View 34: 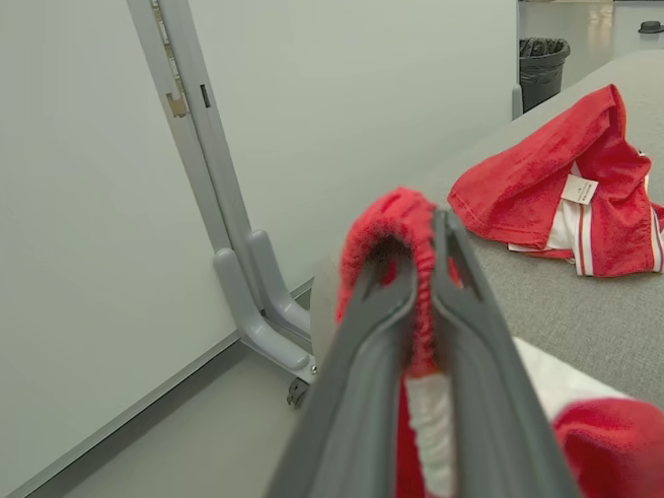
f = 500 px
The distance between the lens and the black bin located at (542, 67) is 1.351 meters.
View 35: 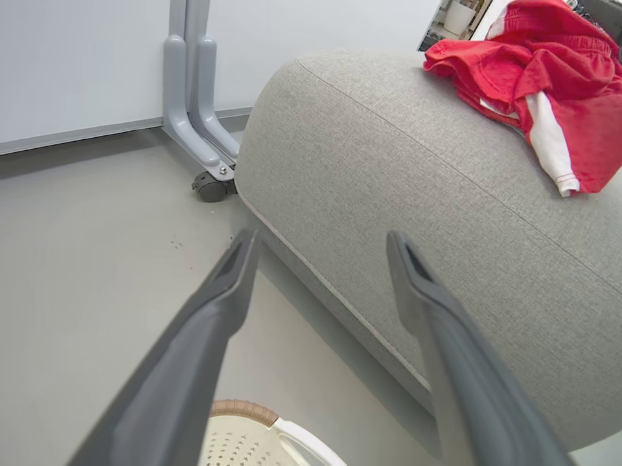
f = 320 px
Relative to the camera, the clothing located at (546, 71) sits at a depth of 0.318 meters.
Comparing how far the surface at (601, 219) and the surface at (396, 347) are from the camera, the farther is the surface at (396, 347).
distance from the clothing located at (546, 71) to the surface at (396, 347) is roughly 0.347 meters
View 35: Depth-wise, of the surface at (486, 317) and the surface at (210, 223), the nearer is the surface at (486, 317).
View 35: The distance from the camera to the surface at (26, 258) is 0.440 meters.
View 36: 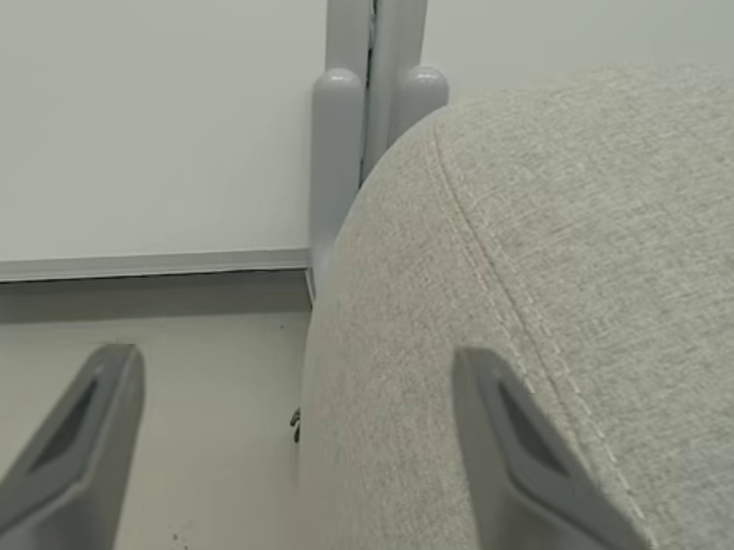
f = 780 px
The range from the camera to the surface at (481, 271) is 0.215 meters.
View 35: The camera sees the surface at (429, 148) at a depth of 0.316 meters.
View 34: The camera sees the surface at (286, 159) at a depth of 0.902 meters.
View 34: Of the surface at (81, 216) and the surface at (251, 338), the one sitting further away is the surface at (251, 338).
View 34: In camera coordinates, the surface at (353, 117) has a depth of 0.979 meters.
